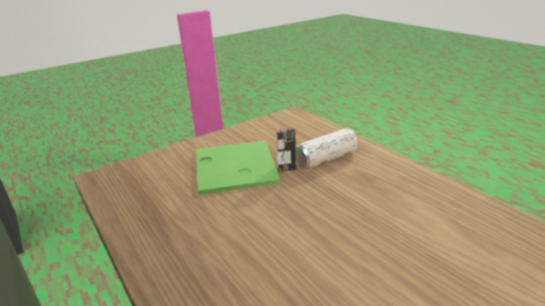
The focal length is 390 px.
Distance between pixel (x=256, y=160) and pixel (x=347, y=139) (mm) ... 195 millimeters
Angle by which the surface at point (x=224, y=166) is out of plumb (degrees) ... 90°
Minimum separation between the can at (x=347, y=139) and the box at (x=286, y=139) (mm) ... 5 millimeters
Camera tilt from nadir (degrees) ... 61°
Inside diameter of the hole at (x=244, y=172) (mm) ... 28 millimeters
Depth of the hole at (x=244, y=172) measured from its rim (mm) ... 3 millimeters
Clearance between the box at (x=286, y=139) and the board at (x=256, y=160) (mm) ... 6 millimeters
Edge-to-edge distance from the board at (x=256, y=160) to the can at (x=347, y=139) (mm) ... 45 millimeters
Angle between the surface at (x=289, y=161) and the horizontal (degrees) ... 90°
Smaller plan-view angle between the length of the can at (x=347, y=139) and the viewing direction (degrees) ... 60°
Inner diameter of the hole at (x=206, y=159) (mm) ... 27 millimeters
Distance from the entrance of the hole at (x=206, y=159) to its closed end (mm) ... 5 millimeters
